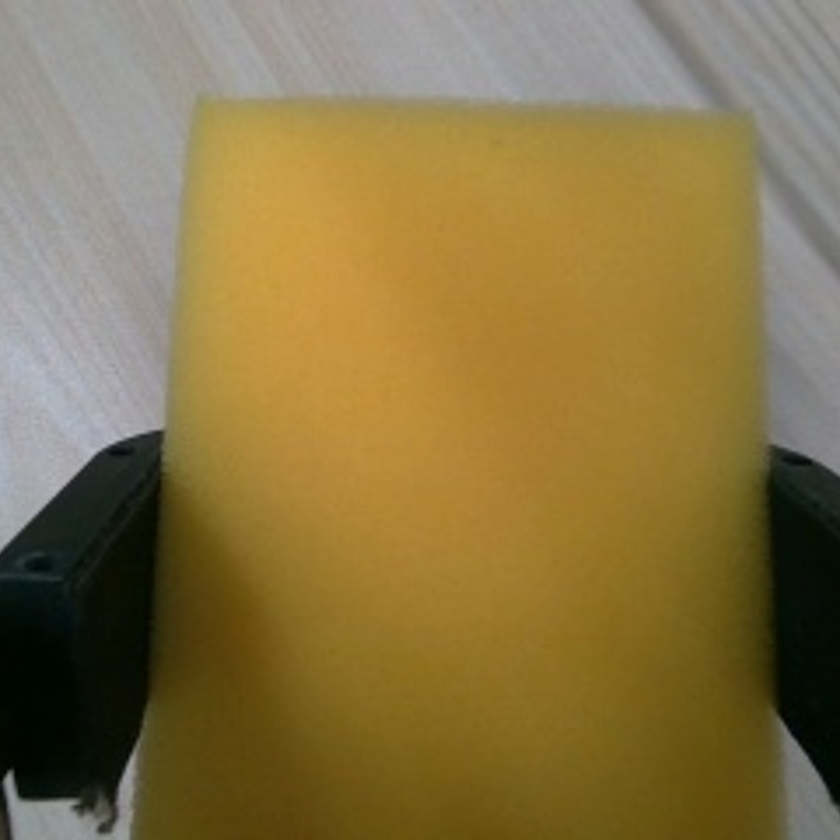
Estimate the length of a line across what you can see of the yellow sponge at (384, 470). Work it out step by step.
Real size: about 6.7 cm
Endpoints: (166, 470), (764, 470)
Apparent size = 764 - 166 = 598 px
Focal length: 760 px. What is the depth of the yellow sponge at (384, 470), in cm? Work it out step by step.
Depth = focal length * real size / apparent size = 760 * 6.7 / 598 = 8.5 cm
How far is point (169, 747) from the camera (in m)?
0.081
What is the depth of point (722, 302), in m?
0.087
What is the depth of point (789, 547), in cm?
8.1
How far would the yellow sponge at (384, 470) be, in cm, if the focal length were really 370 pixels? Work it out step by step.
Depth = focal length * real size / apparent size = 370 * 6.7 / 598 = 4.1 cm
